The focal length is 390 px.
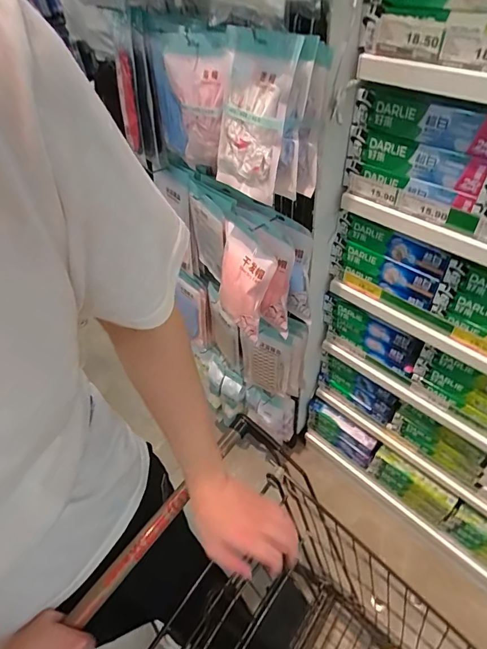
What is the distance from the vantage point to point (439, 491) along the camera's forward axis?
1075 mm

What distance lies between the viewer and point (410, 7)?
53.2 cm

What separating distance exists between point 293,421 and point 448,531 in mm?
535

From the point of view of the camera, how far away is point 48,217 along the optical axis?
8.81 inches

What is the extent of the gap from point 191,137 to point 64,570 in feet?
2.225

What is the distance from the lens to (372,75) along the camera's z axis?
58.1 centimetres

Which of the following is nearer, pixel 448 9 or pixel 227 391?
pixel 448 9

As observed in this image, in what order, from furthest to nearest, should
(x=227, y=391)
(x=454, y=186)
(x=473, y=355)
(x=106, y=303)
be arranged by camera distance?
(x=227, y=391)
(x=473, y=355)
(x=454, y=186)
(x=106, y=303)

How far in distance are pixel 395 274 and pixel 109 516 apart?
655 millimetres

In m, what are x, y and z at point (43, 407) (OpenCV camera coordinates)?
(-0.166, 0.069, 0.324)

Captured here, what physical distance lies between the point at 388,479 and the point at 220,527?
34.31 inches

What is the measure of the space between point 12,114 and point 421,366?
2.938 feet

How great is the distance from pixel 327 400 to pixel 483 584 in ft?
2.189

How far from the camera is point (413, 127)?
1.985ft

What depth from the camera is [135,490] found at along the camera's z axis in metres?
0.580

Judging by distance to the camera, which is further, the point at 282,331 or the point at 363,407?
the point at 363,407

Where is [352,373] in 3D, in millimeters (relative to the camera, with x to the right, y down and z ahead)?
(309, 139, 1105)

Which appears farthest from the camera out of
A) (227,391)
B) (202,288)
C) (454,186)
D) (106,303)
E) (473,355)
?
(227,391)

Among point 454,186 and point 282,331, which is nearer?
point 454,186

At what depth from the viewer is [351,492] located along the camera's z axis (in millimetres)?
1328

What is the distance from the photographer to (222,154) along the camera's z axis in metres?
0.608

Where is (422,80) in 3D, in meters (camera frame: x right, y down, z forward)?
(0.245, -0.335, 0.534)

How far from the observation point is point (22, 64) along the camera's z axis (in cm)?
18.3
